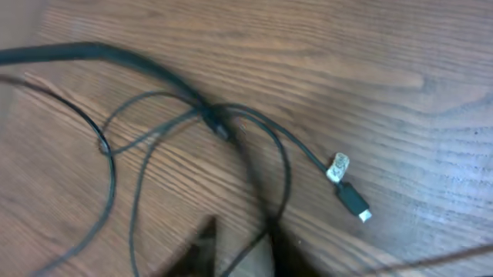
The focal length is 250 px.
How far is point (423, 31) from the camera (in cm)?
17.4
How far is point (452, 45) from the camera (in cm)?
16.7
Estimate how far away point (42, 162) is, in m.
0.31
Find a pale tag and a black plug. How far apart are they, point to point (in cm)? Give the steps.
Pale tag: at (337, 166), depth: about 18.3 cm
Black plug: at (353, 204), depth: about 17.2 cm
Difference across the image: about 2.6 cm
Depth difference = 18.3 - 17.2 = 1.1 cm
Straight-line distance = sqrt(difference across the image^2 + depth difference^2) = sqrt(2.6^2 + 1.1^2) = 2.8 cm
